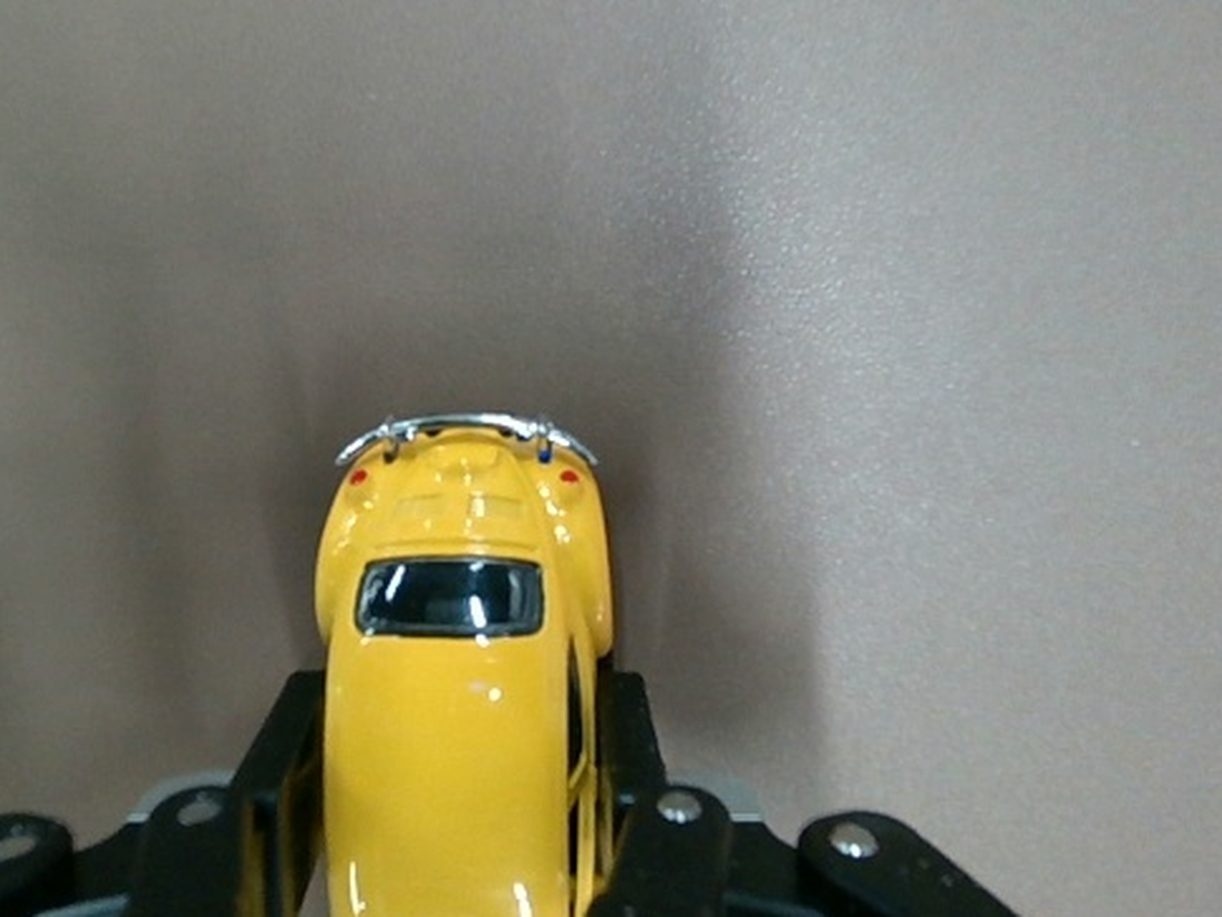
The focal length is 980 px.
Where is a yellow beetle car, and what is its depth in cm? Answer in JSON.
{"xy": [462, 578], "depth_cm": 13.7}
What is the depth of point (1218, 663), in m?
0.153
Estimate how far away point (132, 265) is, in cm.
16.5
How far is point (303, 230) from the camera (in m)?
0.162
